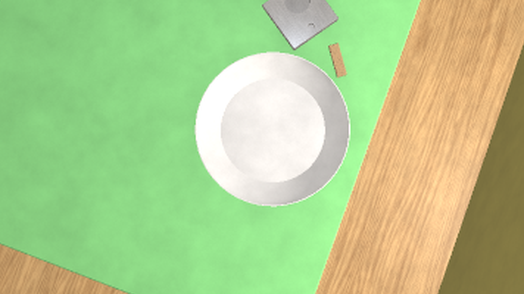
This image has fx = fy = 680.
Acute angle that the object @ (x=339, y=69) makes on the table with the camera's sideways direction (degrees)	75
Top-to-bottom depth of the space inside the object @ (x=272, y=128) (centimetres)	2.5
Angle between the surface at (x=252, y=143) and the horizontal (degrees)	0
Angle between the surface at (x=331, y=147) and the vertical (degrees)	57
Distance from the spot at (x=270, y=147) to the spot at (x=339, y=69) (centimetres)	15.9
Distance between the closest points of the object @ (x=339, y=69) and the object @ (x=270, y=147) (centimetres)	2.3
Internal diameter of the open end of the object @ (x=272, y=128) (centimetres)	22.7
